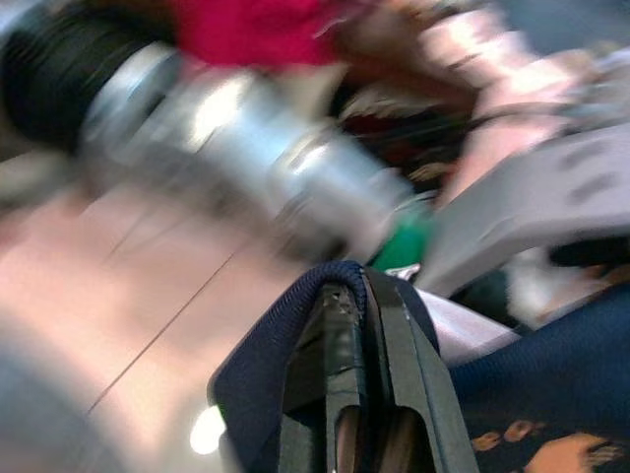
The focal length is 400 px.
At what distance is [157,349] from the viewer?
0.876 meters

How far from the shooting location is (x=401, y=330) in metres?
0.075

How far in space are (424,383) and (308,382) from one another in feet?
0.064

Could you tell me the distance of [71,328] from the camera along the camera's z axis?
0.874m

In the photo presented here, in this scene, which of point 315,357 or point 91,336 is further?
point 91,336

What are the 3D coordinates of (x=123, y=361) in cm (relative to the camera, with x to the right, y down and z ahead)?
(-41.2, 27.8, 85.1)

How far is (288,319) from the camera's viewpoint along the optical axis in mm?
104

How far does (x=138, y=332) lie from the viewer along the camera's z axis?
895 mm

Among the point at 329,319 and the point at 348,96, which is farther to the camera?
the point at 348,96

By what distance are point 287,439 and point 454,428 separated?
26mm

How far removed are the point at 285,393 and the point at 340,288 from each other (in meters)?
0.028

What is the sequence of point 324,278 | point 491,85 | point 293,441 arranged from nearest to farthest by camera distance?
point 293,441 → point 324,278 → point 491,85

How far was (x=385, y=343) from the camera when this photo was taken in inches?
2.88

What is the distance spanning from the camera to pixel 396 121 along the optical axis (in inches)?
36.49

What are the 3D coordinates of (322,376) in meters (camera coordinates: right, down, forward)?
(0.001, 0.024, 0.066)

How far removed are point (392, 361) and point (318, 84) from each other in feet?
2.545

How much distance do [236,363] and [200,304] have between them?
2.891ft

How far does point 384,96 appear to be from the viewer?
2.971ft

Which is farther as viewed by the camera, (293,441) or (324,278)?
(324,278)

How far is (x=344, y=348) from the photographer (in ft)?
0.236

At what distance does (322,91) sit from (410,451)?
2.603ft

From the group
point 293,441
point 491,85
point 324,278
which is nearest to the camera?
point 293,441

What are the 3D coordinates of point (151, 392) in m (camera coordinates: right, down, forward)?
(-0.339, 0.333, 0.819)
